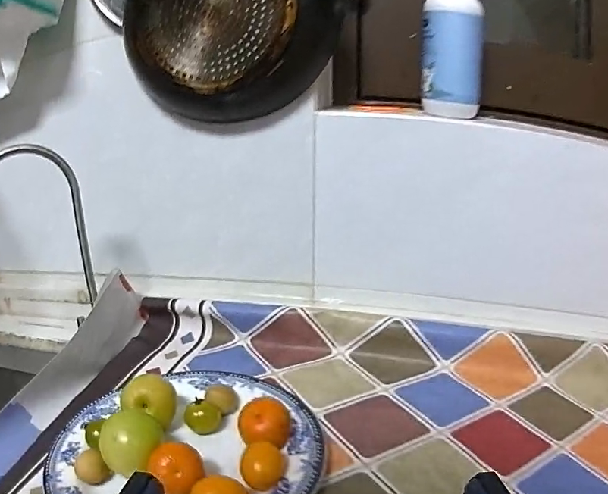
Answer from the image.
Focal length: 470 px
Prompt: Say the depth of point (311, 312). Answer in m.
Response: around 0.483m

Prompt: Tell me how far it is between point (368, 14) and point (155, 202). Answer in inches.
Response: around 12.6in

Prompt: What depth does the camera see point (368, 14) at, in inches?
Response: around 18.7in

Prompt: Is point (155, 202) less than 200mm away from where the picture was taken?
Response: no

